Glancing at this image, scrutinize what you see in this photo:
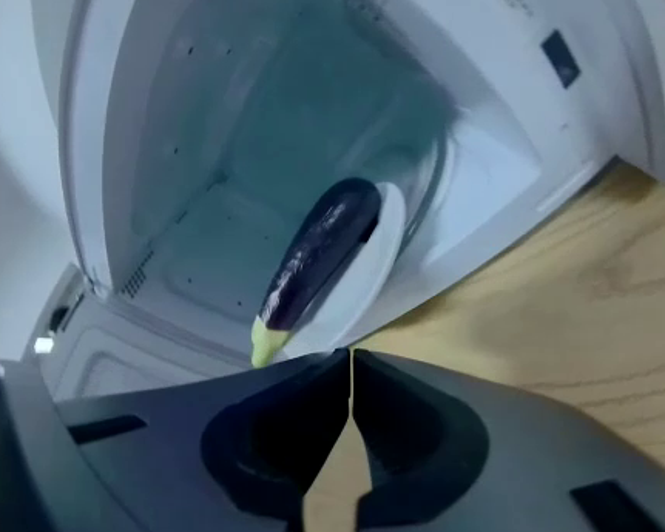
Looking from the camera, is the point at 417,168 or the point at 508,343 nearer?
the point at 508,343

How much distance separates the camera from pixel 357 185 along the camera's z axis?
0.505ft

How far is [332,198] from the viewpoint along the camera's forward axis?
0.156 meters

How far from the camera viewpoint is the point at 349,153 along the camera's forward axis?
32.6cm

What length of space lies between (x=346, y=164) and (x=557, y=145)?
29.5cm

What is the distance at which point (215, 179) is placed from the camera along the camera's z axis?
1.103 ft

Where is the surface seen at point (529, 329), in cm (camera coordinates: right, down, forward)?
(10.6, 3.8, 10.2)

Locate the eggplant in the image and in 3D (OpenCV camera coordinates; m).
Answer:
[317, 256], at (-0.011, -0.006, 0.160)

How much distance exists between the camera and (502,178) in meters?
0.101

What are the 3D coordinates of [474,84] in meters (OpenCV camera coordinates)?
(0.063, -0.080, 0.074)

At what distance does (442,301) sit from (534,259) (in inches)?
2.79

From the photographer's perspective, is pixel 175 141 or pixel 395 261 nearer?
pixel 395 261

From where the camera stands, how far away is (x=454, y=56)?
0.064 metres

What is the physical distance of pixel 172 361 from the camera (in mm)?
198

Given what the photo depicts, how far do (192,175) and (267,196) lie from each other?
0.465ft

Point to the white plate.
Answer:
(375, 245)

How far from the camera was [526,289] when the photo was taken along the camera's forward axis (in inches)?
4.36

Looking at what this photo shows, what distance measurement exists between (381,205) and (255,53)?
23.6 cm

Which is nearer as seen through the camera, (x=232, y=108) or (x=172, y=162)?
(x=172, y=162)
